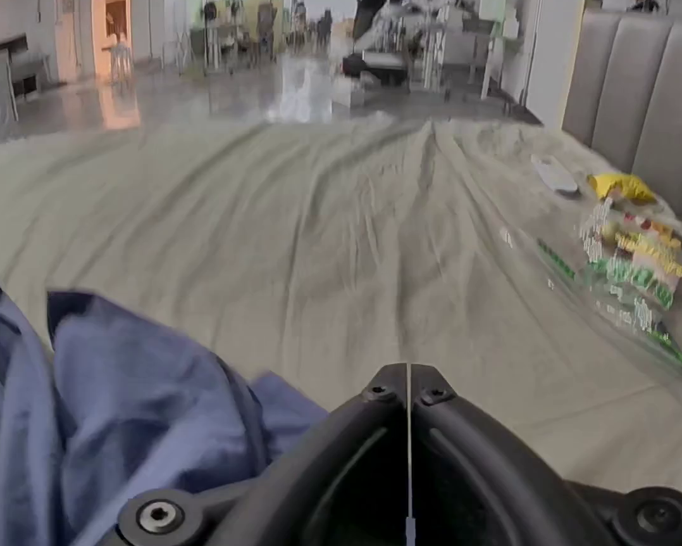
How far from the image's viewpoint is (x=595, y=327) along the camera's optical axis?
11.07 inches

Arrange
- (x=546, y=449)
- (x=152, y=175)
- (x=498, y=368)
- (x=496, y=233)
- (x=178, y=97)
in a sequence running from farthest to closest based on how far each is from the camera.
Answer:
(x=178, y=97), (x=152, y=175), (x=496, y=233), (x=498, y=368), (x=546, y=449)

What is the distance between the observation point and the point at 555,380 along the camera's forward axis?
0.247 meters

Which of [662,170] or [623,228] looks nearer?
[623,228]

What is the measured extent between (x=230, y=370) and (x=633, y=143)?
0.754 metres

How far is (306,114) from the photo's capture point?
267.6 centimetres

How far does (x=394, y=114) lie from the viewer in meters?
2.657

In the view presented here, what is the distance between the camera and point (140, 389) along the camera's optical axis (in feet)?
0.844

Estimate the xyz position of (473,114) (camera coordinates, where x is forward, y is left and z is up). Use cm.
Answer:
(271.6, -111.4, 134.8)

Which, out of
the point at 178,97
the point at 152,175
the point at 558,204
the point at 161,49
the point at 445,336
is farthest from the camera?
the point at 161,49

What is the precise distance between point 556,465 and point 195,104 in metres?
3.847

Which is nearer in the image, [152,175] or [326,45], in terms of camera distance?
[152,175]

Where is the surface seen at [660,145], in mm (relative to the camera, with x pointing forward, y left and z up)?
(426, -557, 208)

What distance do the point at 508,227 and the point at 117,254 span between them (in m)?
0.490

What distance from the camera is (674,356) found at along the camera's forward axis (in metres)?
0.228

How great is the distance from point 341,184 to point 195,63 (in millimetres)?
6336

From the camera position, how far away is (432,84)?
11.688 feet

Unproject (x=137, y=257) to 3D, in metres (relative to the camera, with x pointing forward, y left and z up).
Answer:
(0.388, 0.241, 0.010)

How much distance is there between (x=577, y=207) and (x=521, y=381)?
1.130 ft

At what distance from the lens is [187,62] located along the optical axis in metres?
5.327

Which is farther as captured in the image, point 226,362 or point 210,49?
point 210,49

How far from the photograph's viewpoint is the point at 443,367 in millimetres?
272

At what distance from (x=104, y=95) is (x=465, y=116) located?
15.886ft
